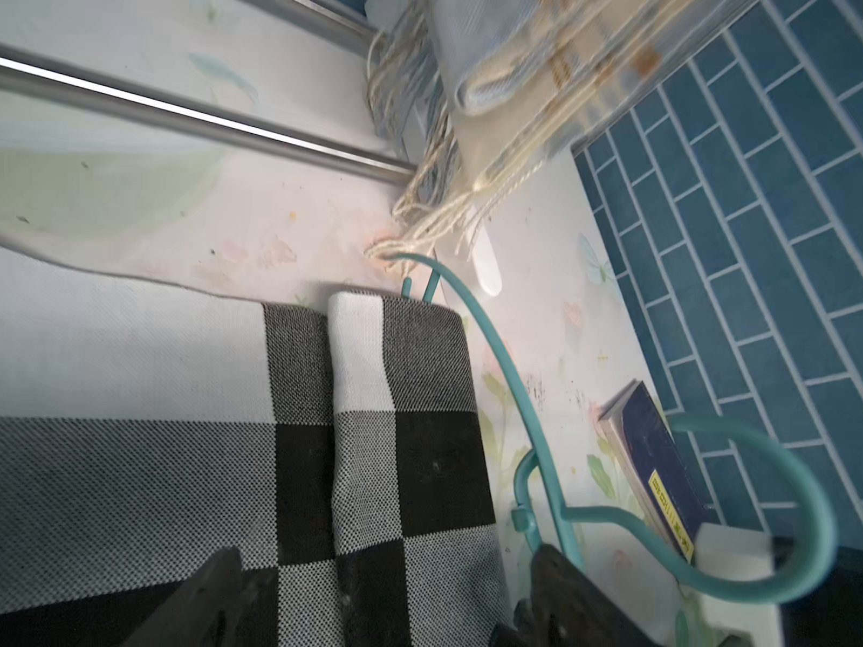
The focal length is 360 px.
Input: left/right distance from the fingertips to the black-and-white checked cloth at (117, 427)
Output: 5.2 in to the left
Input: If the end effector travels 6 in straight along where it's pointed, does it stop short of the black-and-white checked cloth?
Output: No
